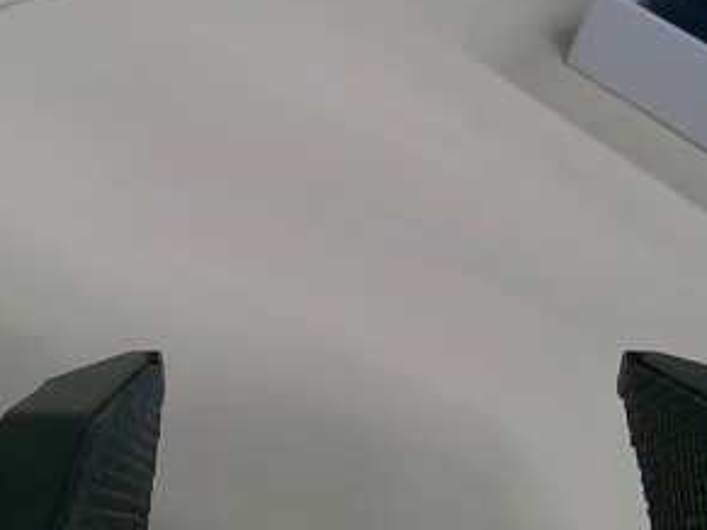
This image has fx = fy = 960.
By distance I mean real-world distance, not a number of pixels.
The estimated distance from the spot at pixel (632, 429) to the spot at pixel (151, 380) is 5.1 centimeters.
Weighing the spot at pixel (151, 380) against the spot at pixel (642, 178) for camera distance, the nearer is the spot at pixel (151, 380).
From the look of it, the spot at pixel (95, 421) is 7.5 centimeters from the camera.
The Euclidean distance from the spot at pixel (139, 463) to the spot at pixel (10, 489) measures 2.2 centimeters.
